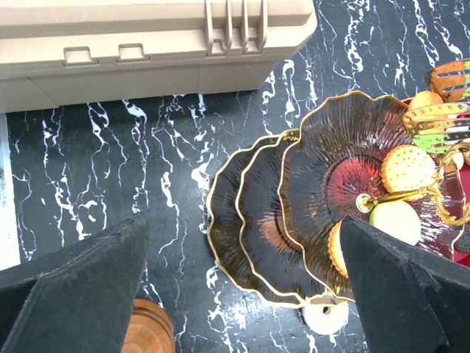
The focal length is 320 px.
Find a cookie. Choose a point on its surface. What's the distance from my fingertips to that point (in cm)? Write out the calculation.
Where the fingertips would meet: pixel (243, 217), depth ≈ 14.9 cm
Cookie: pixel (393, 217), depth ≈ 26.4 cm
Ahead = object depth − fingertip depth = 26.4 − 14.9 = 11.5 cm
Right of the fingertips ≈ 12.3 cm
Down from the fingertips ≈ 1.4 cm
Distance = √(ahead² + right² + down²) = √(11.5² + 12.3² + 1.4²) = 16.9 cm
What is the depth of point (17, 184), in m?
0.437
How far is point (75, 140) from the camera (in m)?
0.460
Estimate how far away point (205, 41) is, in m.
0.318
